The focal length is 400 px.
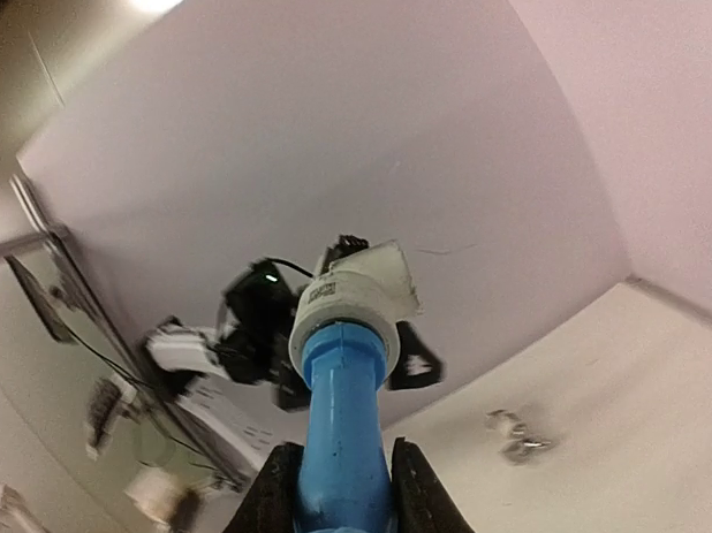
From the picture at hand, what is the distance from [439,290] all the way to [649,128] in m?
0.483

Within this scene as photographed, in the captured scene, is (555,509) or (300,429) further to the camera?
(300,429)

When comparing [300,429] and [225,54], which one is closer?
[225,54]

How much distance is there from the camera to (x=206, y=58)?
2.094 feet

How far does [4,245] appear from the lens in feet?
1.700

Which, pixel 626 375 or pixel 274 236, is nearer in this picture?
pixel 626 375

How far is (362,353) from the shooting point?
4.80 inches

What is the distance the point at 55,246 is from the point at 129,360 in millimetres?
299

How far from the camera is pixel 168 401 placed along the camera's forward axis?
1.911 feet

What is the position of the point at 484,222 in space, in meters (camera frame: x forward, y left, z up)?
(0.722, -0.243, 0.082)

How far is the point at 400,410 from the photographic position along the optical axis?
80.5 centimetres

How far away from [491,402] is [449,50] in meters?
0.665

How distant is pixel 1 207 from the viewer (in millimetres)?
986

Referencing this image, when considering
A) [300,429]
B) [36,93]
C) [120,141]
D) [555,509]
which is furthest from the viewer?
[36,93]

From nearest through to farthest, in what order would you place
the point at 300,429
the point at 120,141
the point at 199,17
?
the point at 199,17, the point at 120,141, the point at 300,429

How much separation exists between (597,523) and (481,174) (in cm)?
60.2

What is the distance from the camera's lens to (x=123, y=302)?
750 mm

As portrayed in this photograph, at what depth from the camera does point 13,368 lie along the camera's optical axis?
3.639 feet

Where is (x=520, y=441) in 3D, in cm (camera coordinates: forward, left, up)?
(56.1, -26.5, -28.1)

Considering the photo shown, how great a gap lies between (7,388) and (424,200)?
5.686 ft

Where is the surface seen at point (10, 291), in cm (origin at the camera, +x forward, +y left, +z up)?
(103.6, 122.2, -9.4)

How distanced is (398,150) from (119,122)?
0.554m

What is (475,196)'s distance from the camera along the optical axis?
0.711 metres
